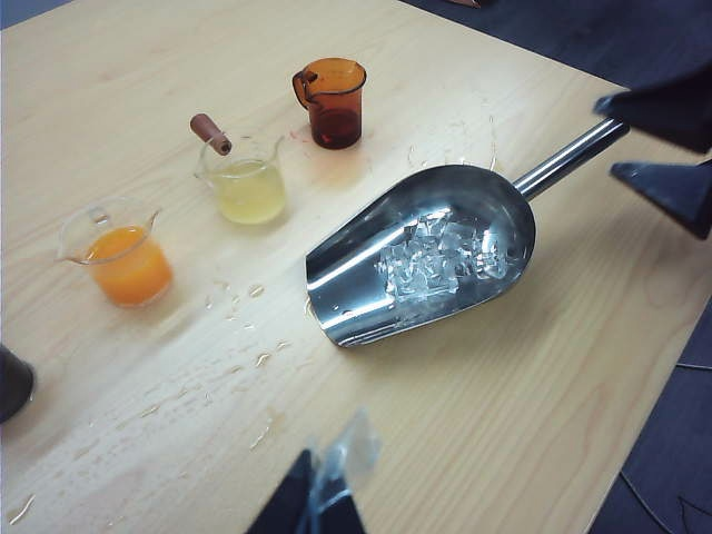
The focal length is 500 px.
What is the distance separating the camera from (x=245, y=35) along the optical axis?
1.996 ft

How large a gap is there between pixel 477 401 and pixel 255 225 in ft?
0.748

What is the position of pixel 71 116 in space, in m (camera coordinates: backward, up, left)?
(-0.518, 0.155, 0.300)

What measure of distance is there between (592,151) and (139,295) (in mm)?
347

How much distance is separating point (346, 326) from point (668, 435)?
104.6 centimetres

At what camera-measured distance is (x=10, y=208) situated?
0.440 meters

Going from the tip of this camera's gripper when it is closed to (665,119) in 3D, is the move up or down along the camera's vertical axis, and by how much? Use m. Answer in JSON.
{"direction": "up", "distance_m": 0.128}

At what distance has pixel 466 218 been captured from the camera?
37.0 centimetres

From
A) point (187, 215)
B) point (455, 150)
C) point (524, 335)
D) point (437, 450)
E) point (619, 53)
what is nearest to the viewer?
point (437, 450)

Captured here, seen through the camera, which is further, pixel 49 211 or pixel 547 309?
pixel 49 211

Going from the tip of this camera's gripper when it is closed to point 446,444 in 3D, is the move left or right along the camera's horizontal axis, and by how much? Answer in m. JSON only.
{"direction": "right", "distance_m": 0.059}

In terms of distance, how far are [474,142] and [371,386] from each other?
269mm

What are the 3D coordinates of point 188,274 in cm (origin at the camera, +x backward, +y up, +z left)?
(-39.5, -0.5, 13.8)

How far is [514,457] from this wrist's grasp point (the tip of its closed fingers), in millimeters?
247

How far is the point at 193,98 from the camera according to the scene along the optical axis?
0.534 m

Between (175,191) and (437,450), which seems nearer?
(437,450)

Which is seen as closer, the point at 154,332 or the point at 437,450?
the point at 437,450

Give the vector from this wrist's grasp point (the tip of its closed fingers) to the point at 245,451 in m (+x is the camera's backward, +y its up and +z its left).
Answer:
(-0.217, -0.075, 0.065)

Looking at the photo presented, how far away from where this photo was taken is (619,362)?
13.60 inches

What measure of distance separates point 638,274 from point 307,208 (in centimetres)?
27.0

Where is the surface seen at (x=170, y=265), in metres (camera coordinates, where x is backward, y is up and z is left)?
(-0.401, 0.002, 0.154)

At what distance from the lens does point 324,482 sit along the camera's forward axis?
0.089m

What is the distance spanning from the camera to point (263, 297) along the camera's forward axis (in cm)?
38.1

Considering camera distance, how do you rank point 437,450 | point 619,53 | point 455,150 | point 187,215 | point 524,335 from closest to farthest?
point 437,450, point 524,335, point 187,215, point 455,150, point 619,53

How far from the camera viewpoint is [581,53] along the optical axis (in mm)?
1856

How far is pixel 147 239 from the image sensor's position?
36.0cm

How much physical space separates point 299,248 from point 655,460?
102.3 cm
